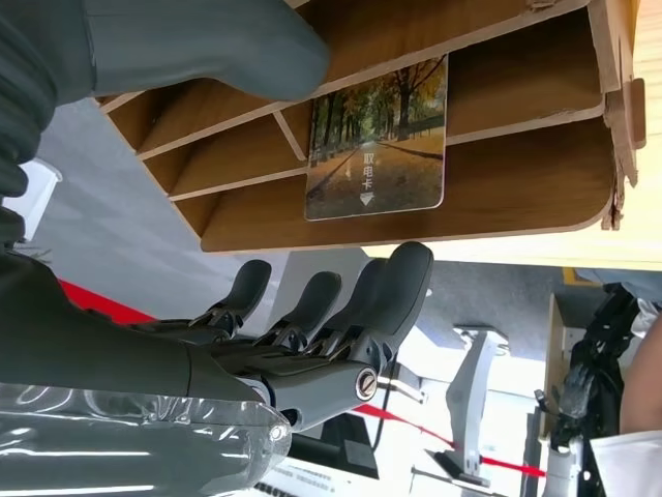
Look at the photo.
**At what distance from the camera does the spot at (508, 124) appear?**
111 mm

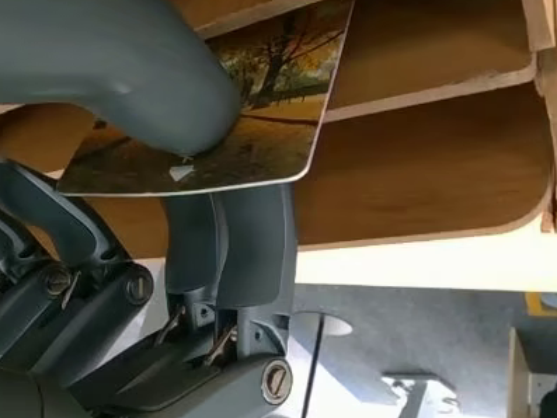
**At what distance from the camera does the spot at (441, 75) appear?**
118 mm

